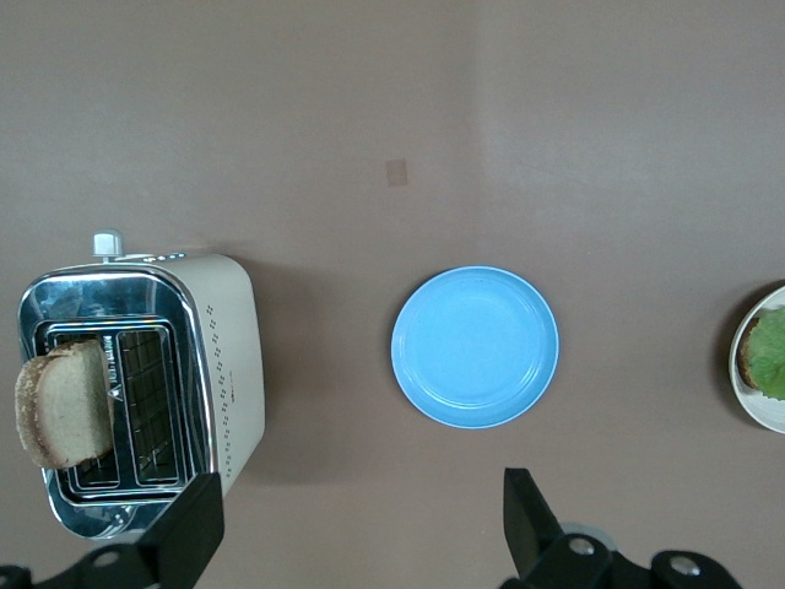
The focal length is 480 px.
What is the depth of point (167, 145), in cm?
54.1
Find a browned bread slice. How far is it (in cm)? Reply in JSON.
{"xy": [65, 403], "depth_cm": 37.9}
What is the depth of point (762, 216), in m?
0.561
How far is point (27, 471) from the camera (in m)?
0.604
